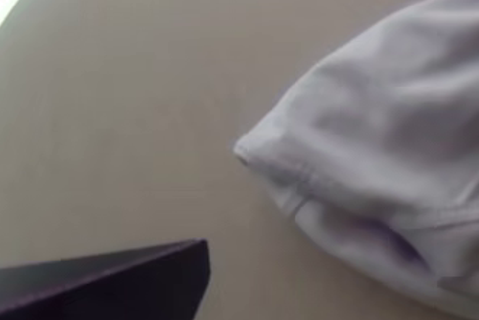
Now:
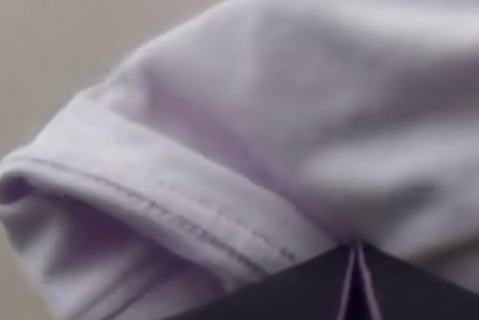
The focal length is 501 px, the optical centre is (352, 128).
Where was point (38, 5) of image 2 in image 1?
[248, 50]
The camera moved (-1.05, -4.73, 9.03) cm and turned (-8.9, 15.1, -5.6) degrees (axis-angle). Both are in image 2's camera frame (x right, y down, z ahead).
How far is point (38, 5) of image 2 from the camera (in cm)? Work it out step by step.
Same point in image 1: (248, 50)
Lens distortion: too large to triangulate
Depth ~ 13.8 cm
